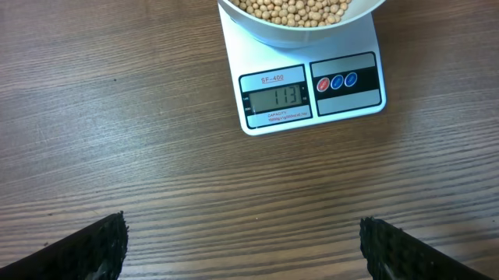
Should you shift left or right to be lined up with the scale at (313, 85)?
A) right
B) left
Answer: A) right
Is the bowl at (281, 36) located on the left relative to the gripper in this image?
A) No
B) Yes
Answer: A) No
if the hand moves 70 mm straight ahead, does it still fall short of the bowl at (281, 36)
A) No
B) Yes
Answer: B) Yes
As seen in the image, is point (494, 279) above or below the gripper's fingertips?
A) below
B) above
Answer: A) below
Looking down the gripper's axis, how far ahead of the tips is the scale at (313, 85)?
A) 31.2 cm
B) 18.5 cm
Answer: B) 18.5 cm
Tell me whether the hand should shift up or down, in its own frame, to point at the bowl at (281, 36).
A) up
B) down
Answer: A) up
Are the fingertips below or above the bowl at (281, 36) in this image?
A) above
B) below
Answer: B) below
